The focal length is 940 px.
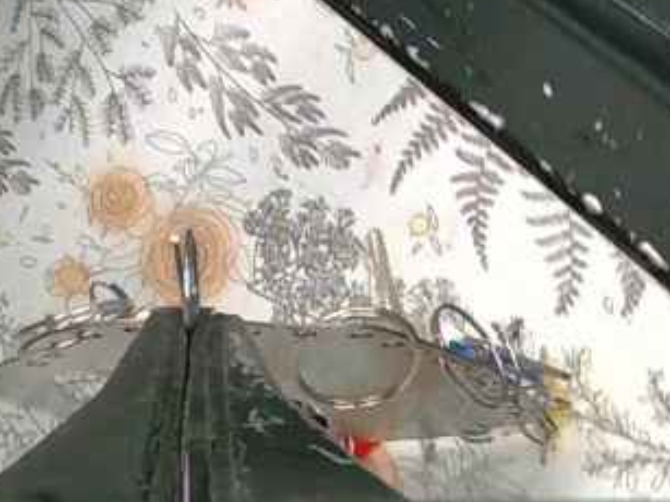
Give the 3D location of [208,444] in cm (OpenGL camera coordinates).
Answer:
(-1.3, -1.9, -9.1)

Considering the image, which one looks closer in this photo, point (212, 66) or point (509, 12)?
point (509, 12)

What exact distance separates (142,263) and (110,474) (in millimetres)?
296

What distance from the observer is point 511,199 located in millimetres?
332

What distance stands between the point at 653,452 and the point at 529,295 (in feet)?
0.200

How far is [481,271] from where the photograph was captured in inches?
12.99

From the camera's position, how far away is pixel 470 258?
33.2 cm

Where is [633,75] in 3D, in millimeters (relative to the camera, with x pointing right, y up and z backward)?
(99, 59, -329)

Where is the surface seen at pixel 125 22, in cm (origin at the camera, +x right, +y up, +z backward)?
(-9.2, 10.0, -39.9)

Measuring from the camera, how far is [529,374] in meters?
0.317

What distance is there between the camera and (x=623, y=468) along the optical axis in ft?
0.999

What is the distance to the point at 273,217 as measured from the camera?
14.07 inches

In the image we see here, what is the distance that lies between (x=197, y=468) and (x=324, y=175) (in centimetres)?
27.3

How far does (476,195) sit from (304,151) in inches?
2.66

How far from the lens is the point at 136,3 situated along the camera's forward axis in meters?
0.399

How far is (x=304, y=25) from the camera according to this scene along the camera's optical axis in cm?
37.1

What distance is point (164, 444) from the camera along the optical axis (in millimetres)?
90

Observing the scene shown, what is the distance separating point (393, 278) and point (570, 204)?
0.213 feet

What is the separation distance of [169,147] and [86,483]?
12.18 inches
